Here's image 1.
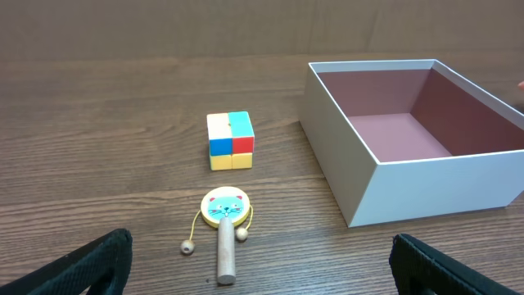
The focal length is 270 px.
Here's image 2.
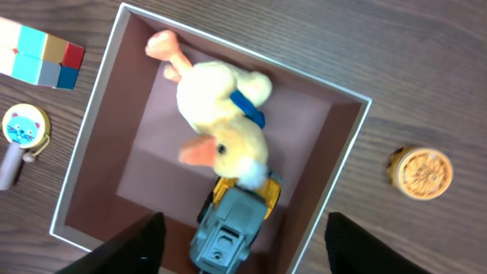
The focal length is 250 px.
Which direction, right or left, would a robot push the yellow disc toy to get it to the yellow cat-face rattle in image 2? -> Left.
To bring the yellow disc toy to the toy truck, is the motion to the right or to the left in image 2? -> Left.
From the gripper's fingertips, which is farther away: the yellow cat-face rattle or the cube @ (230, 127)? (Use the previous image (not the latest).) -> The cube.
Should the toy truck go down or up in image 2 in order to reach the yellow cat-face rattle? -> Up.
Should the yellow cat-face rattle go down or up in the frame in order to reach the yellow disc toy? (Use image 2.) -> Down.
